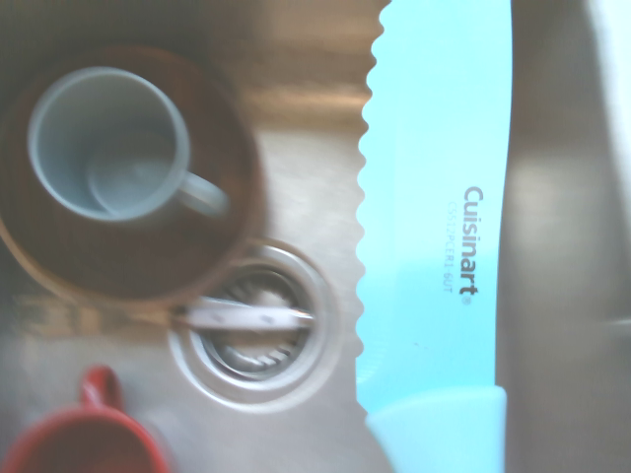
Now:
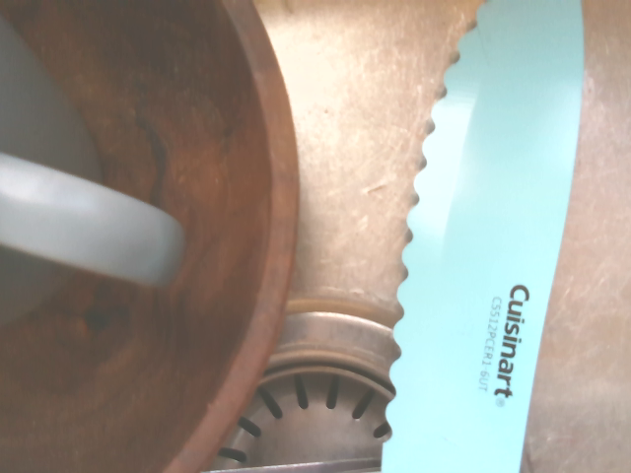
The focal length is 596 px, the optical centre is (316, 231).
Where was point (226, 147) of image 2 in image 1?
[248, 182]
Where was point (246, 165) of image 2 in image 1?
[255, 190]
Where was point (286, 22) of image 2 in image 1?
[277, 136]
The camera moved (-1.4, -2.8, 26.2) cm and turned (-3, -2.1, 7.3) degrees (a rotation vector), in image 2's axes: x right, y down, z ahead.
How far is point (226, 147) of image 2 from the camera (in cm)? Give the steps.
Same point in image 1: (248, 182)
Lens distortion: small
Corrected for the turn = (248, 182) rotated by (3, 2.1, -7.3) degrees = (262, 158)
Shift in x = 262 - 226 = 36 px
Pixels from centre = 262 - 316 = -54 px
Depth = (focal length · move right - pixels from centre · move ahead) / shift = (596 · (-1.4) - (-54) · 26.2) / 36 = (-834.4 - (-1414.8)) / 36 = 580.4 / 36 = 16.1 cm
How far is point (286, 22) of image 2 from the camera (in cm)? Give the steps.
Same point in image 1: (277, 136)
Lens distortion: small
Corrected for the turn = (277, 136) rotated by (3, 2.1, -7.3) degrees = (285, 108)
Shift in y = 108 - 22 = 86 px
Pixels from centre = 108 - 231 = -123 px
Depth = (focal length · move down - pixels from centre · move ahead) / shift = (596 · (-2.8) - (-123) · 26.2) / 86 = (-1668.8 - (-3222.6)) / 86 = 1553.8 / 86 = 18.1 cm
